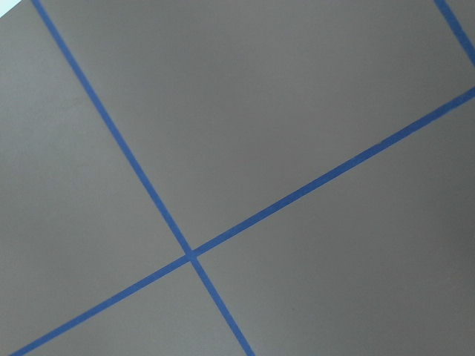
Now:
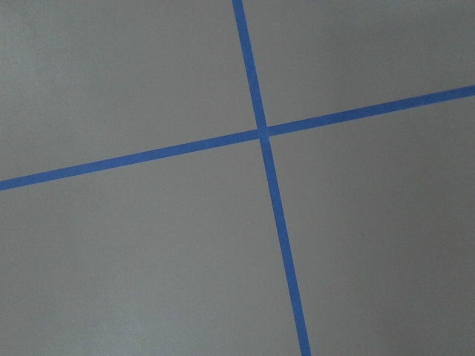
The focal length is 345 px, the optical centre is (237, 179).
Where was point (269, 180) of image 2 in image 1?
[208, 289]
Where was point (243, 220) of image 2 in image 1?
[200, 325]
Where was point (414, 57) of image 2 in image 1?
[282, 161]
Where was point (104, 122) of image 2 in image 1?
[78, 283]
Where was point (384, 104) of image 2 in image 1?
[272, 205]
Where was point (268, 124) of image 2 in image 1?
[192, 248]
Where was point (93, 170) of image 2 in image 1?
[83, 320]
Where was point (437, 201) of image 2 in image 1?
[342, 266]
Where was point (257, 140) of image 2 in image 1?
[189, 262]
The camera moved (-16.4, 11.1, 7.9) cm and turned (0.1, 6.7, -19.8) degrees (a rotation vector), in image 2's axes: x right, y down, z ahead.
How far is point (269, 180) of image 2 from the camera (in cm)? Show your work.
Match in image 1: (208, 289)
Lens distortion: small
Corrected for the turn = (208, 289) rotated by (-0.1, -6.7, 19.8) degrees = (131, 268)
Parallax in x = 131 − 269 = -138 px
Pixels from centre = 131 − 237 = -106 px
Depth = (focal length × move right − pixels from centre × move ahead) ÷ parallax = (345 × (-16.4) − (-106) × 7.9) ÷ (-138) = (-5658 − (-837.4)) ÷ (-138) = -4820.6 ÷ (-138) = 34.9 cm
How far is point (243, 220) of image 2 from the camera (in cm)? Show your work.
Match in image 1: (200, 325)
Lens distortion: small
Corrected for the turn = (200, 325) rotated by (-0.1, -6.7, 19.8) degrees = (110, 301)
Parallax in x = 110 − 243 = -133 px
Pixels from centre = 110 − 237 = -127 px
Depth = (focal length × move right − pixels from centre × move ahead) ÷ parallax = (345 × (-16.4) − (-127) × 7.9) ÷ (-133) = (-5658 − (-1003.3)) ÷ (-133) = -4654.7 ÷ (-133) = 35.0 cm
